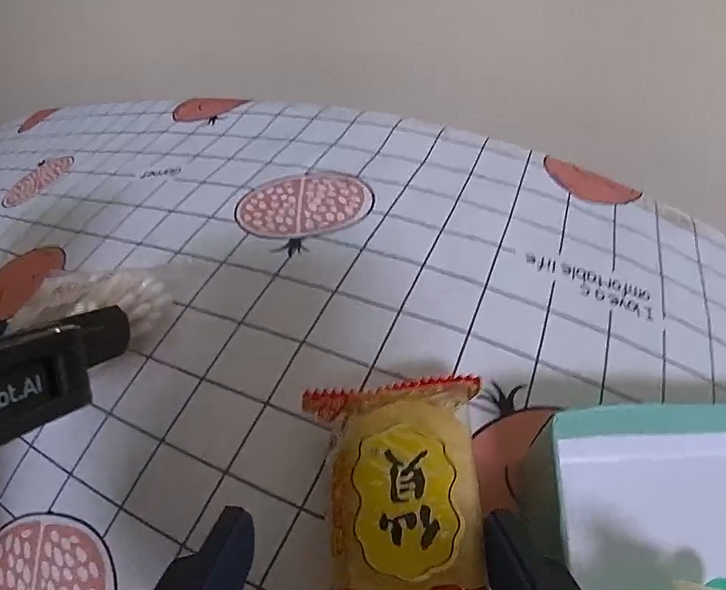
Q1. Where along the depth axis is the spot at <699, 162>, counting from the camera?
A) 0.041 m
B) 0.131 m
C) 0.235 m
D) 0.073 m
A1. C

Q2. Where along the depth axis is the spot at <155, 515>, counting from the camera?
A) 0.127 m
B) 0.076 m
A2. A

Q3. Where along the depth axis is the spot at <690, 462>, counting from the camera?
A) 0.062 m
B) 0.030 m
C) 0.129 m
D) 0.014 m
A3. C

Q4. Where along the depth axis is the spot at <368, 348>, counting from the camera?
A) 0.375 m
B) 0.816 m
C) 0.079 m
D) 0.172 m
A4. D

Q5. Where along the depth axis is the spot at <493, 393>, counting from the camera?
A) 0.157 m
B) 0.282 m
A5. A

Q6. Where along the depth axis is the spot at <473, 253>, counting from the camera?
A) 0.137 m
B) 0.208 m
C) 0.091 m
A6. B

